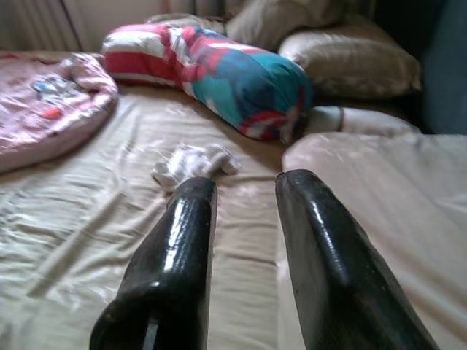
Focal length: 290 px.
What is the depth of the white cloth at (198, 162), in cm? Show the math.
True size ≈ 19.0 cm
Opposite edges: (152, 175), (230, 153)
Size in the image = sqrt((230 - 152)^2 + (175 - 153)^2) = 81 px
Distance from the camera = focal length * true size / size in the image = 290 * 19.0 / 81 = 68.0 cm
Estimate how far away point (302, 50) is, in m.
0.839
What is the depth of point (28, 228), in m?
0.577
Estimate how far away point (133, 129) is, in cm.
85.5
